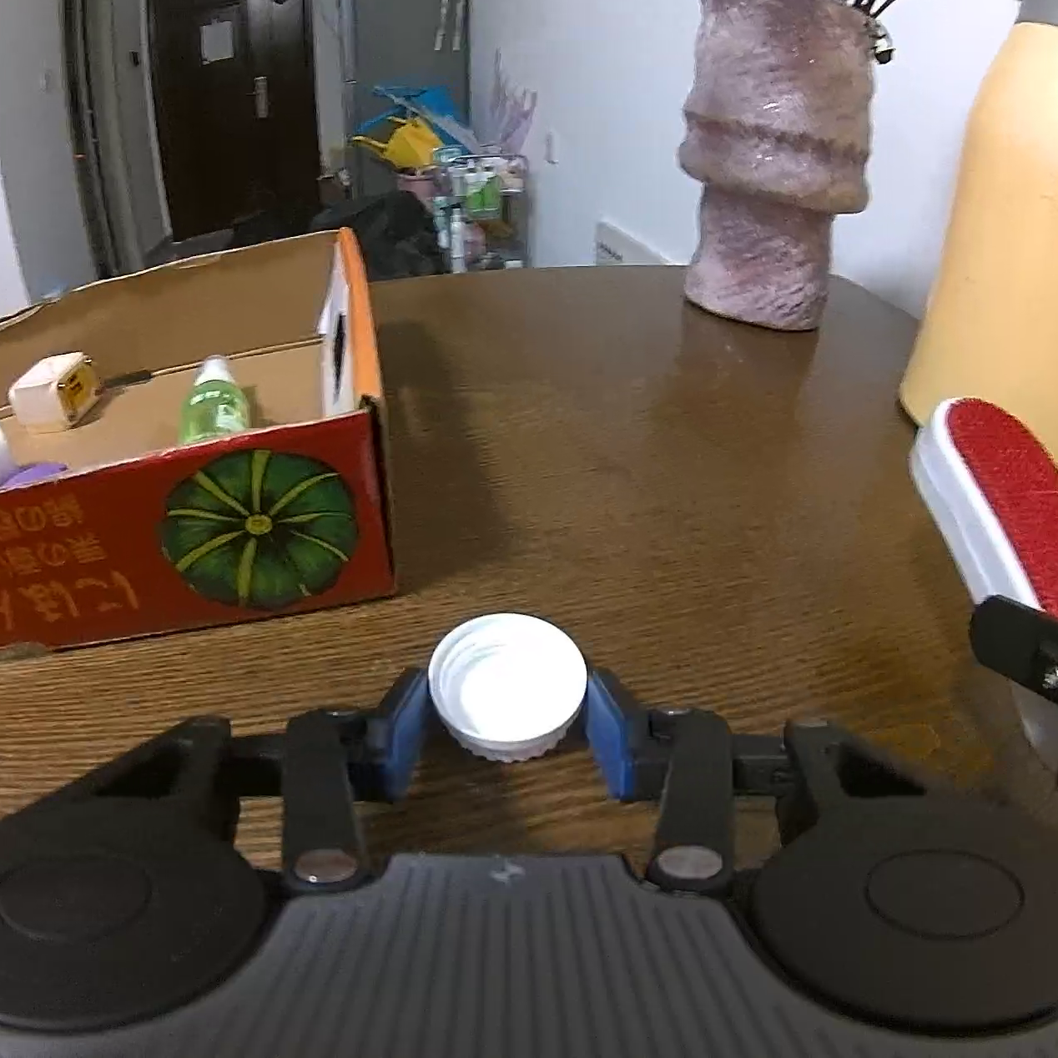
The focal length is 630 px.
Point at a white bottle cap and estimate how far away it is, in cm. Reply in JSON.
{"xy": [507, 693], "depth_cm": 15.2}
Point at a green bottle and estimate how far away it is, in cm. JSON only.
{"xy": [214, 400], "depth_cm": 24.2}
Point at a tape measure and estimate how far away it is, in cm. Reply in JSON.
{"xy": [48, 380], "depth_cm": 27.2}
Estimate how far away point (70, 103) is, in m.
2.02
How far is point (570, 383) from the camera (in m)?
0.32
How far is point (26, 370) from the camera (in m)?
0.30
